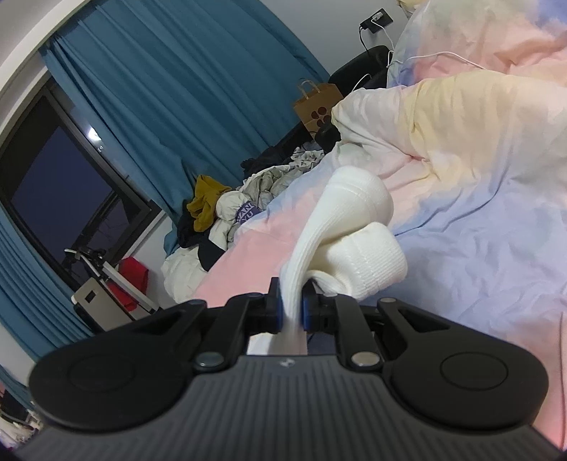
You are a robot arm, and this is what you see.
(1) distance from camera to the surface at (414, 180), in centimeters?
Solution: 38.0 cm
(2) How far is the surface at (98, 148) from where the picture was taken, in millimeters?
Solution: 1474 mm
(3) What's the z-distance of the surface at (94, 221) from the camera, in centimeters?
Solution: 158.1 cm
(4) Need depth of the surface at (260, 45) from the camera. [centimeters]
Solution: 151.9 cm
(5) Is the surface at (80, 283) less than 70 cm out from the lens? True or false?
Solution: false
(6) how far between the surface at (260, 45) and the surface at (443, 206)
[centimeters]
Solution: 178.4 cm
